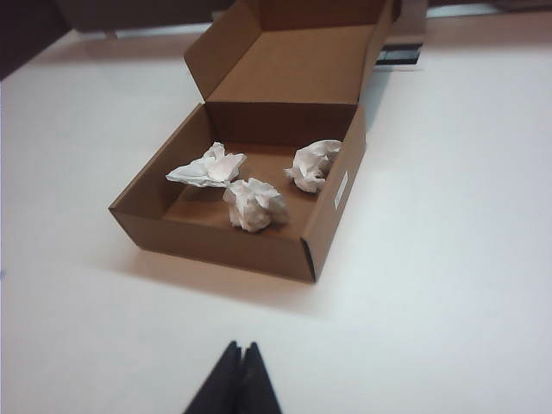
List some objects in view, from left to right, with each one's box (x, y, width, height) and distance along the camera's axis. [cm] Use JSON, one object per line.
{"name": "brown cardboard box", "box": [110, 0, 287, 282], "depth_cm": 47.4}
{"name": "crumpled white paper", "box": [166, 142, 81, 45], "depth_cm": 43.9}
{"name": "crumpled white paper", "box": [223, 178, 66, 54], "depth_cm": 36.0}
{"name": "crumpled white paper", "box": [285, 140, 57, 53], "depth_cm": 40.4}

